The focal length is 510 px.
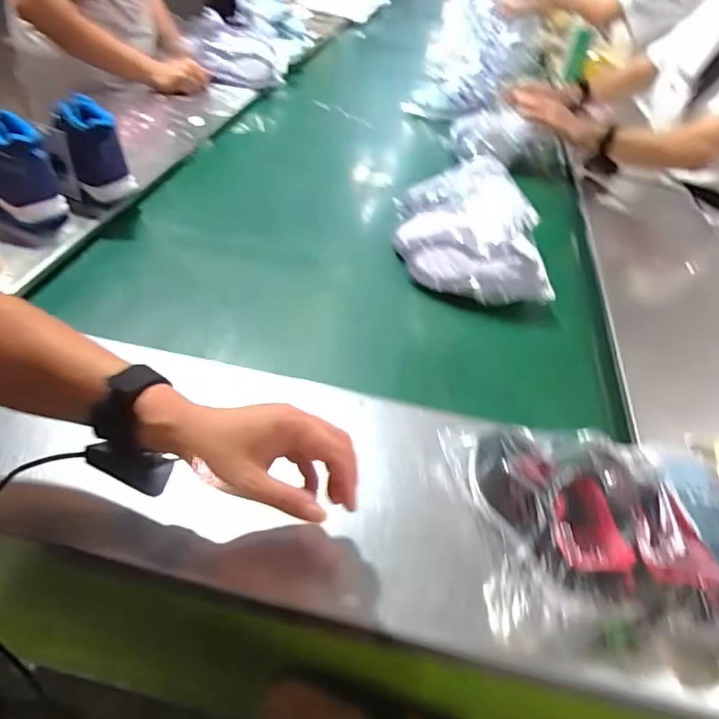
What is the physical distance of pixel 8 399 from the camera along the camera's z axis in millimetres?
403

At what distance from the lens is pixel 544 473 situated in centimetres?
45.0

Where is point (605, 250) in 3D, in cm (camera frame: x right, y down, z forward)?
(55.8, -24.7, 115.2)

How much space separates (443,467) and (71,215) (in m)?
0.683

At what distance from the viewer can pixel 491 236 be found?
0.771m

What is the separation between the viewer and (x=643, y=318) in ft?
3.688

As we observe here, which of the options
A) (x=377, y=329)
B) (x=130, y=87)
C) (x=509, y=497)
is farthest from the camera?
(x=130, y=87)

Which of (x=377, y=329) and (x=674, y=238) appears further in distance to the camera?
(x=674, y=238)

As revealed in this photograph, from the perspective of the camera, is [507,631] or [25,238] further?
[25,238]

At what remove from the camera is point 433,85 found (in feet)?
4.602

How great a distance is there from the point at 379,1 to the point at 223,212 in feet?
5.966

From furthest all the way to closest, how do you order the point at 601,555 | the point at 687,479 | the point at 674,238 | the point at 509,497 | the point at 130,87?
the point at 130,87 → the point at 674,238 → the point at 687,479 → the point at 509,497 → the point at 601,555

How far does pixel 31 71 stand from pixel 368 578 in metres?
1.449

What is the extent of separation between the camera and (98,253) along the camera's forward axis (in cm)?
77.8

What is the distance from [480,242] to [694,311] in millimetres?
572

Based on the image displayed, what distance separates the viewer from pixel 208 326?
0.695 m

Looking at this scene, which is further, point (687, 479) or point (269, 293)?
point (269, 293)

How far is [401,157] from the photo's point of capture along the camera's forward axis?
51.90 inches

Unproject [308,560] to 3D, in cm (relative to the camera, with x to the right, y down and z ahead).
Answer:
(-4.5, 17.5, 44.1)

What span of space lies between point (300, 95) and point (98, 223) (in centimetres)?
80.1

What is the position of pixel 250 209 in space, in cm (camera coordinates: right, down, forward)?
(-19.6, -27.1, 91.5)

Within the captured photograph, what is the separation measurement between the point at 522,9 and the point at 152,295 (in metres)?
1.967

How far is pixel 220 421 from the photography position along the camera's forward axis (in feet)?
1.219
